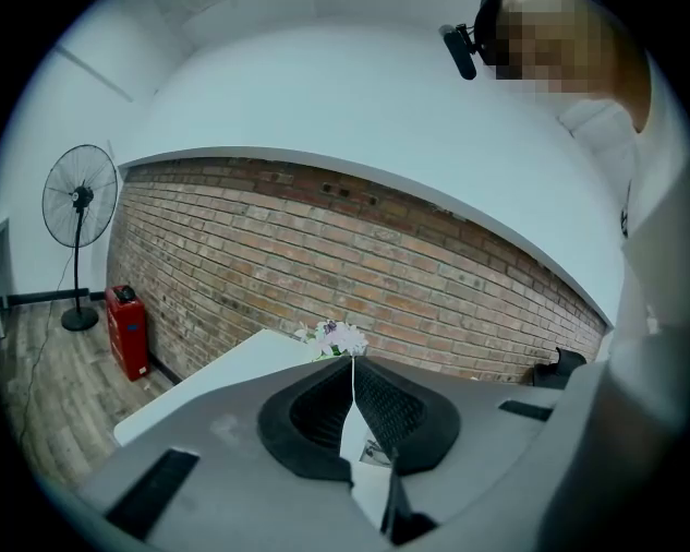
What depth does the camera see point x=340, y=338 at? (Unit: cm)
42.1 centimeters
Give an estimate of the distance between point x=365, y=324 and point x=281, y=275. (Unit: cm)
38.0 centimeters
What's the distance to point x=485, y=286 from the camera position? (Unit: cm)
58.5 centimeters
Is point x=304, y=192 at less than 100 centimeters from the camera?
yes
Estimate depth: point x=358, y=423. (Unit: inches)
12.2 inches
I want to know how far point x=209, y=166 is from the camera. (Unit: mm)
626 millimeters
